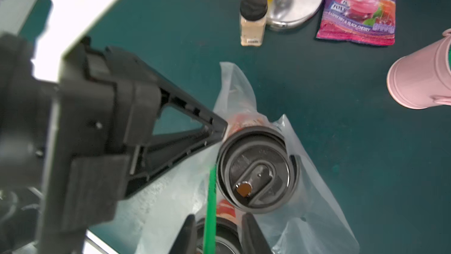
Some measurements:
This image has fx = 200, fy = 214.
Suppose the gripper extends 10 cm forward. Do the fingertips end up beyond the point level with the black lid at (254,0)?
no

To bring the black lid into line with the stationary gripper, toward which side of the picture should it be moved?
left

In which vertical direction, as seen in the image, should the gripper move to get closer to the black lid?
up

